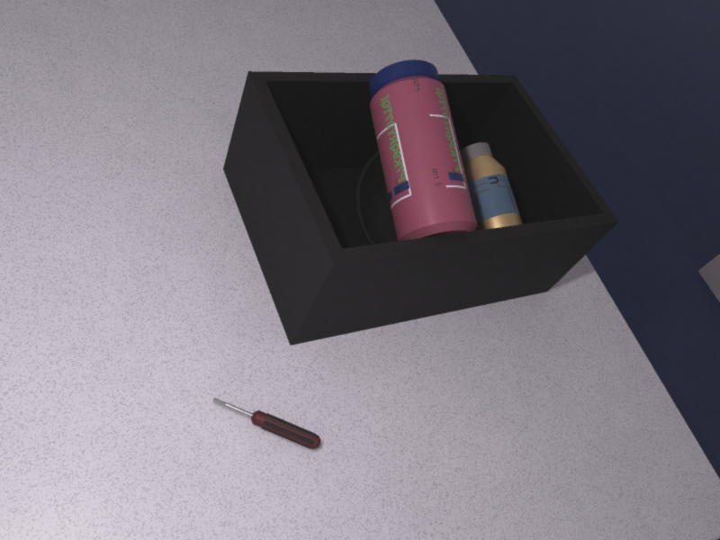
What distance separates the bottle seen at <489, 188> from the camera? About 59.6 cm.
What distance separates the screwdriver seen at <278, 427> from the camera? About 49.0 cm.
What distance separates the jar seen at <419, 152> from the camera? About 51.6 cm.
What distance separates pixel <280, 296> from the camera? About 55.1 cm.
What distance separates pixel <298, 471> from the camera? About 48.7 cm.
